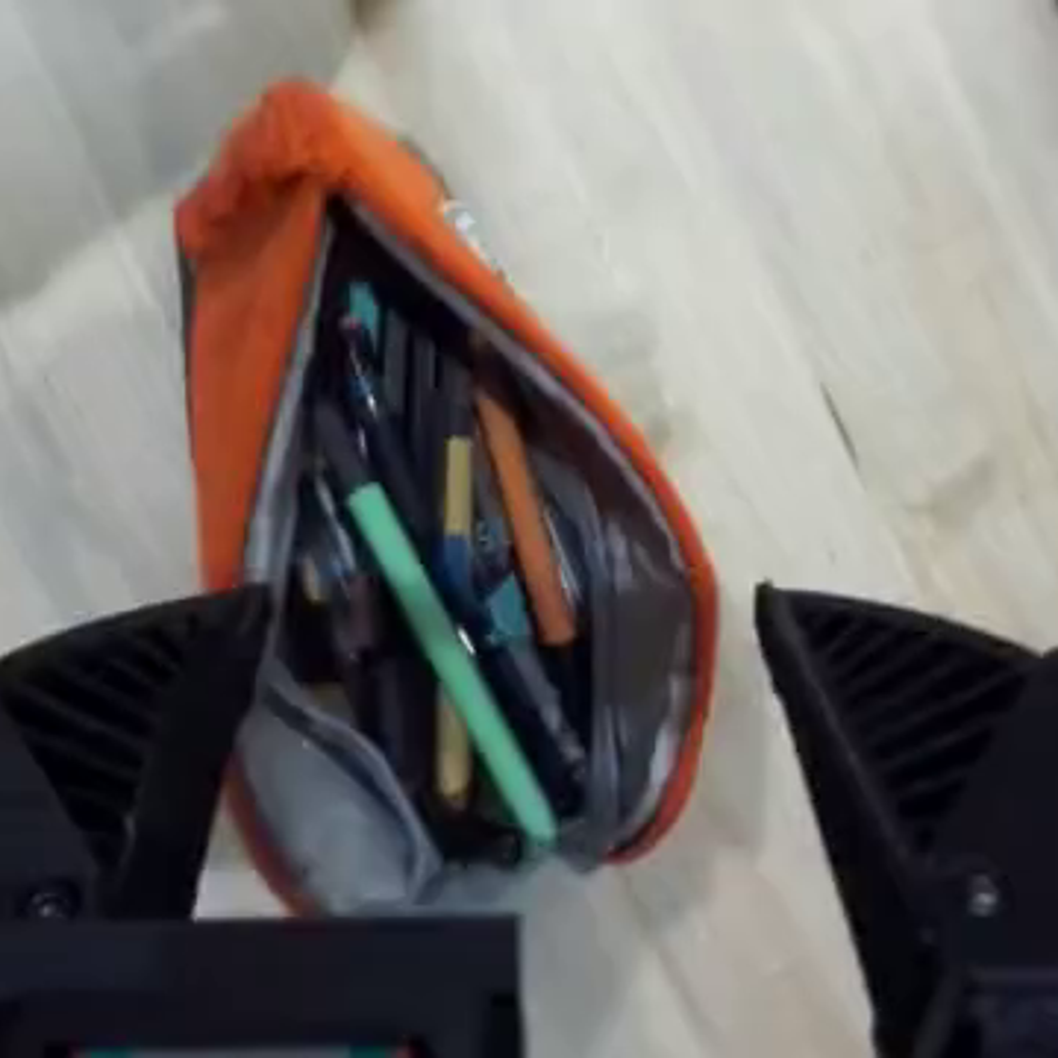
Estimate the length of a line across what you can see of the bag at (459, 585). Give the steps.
Real size ≈ 22.3 cm
Edges: (414, 158), (492, 895)
Size in the image = √((492 − 414)² + (895 − 158)²) = 741 px
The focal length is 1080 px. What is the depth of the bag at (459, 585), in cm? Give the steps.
Distance = focal length × real size / size in the image = 1080 × 22.3 / 741 = 32.5 cm
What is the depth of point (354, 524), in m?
0.293
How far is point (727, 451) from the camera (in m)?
0.356
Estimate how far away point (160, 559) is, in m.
0.329
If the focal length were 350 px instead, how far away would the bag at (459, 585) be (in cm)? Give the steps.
Distance = focal length × real size / size in the image = 350 × 22.3 / 741 = 10.5 cm
